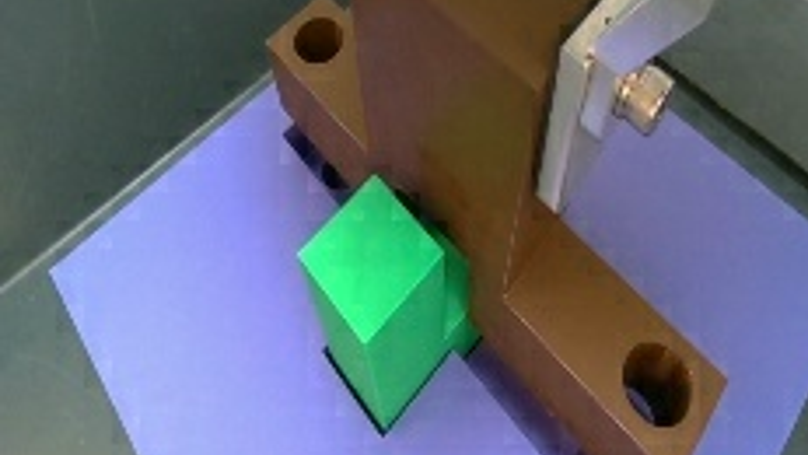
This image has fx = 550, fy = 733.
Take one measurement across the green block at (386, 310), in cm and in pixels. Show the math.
Actual size ≈ 5.7 cm
Edges: (319, 233), (435, 365)
Apparent size = sqrt((435 - 319)^2 + (365 - 233)^2) = 176 px
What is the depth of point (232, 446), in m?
0.185
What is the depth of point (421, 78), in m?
0.141
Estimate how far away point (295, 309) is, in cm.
20.7
